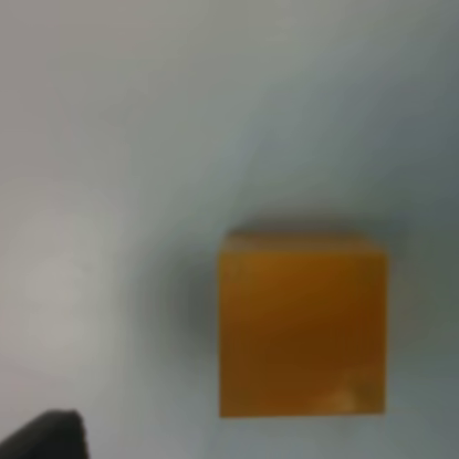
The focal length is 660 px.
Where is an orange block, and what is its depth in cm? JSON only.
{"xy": [301, 298], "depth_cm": 15.0}
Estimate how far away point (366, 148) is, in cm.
18.8
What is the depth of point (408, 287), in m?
0.193
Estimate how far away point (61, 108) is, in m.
0.179
